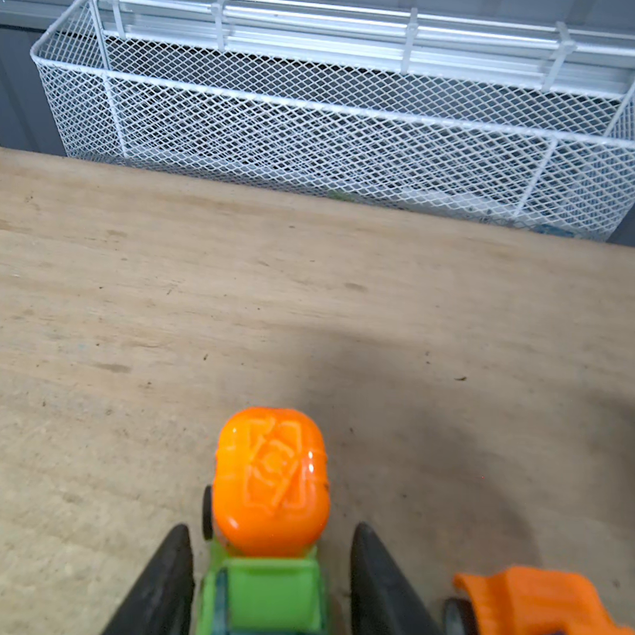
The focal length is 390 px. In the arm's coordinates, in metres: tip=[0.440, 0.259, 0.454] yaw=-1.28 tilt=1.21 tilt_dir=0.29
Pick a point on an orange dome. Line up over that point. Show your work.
Orange dome: pixel (265, 525)
Going straight down, the gripper lands at: (267, 544)
Error right in the picture ≈ -0.001 m
Error up in the picture ≈ -0.002 m
Picture right, in the arm's axes = (cos(yaw), sin(yaw)) = (cos(-1.28), sin(-1.28)) = (0.287, -0.958)
Picture up, in the arm's axes = (-sin(yaw), cos(yaw)) = (0.958, 0.287)
Move = error right · picture right + error up · picture up = -0.001 · (0.287, -0.958) + (-0.002) · (0.958, 0.287) = (-0.002, 0.000) m
Target = tip + move = (0.440, 0.259) + (-0.002, 0.000) = (0.438, 0.259) m
Length of the move = √((-0.002)² + 0.000²) = 0.002 m
Lined up to begin with (within 0.02 m)? 0.002 < 0.02, so yes
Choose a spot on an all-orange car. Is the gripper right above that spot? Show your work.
All-orange car: pixel (546, 628)
Going straight down, the gripper lands at: (267, 544)
Error right in the picture ≈ 0.054 m
Error up in the picture ≈ -0.016 m
Picture right, in the arm's axes = (cos(yaw), sin(yaw)) = (cos(-1.28), sin(-1.28)) = (0.287, -0.958)
Picture up, in the arm's axes = (-sin(yaw), cos(yaw)) = (0.958, 0.287)
Move = error right · picture right + error up · picture up = 0.054 · (0.287, -0.958) + (-0.016) · (0.958, 0.287) = (0.000, -0.056) m
Target = tip + move = (0.440, 0.259) + (0.000, -0.056) = (0.440, 0.203) m
Length of the move = √(0.000² + (-0.056)²) = 0.056 m
Lined up (within 0.02 m)? 0.056 ≥ 0.02, so no
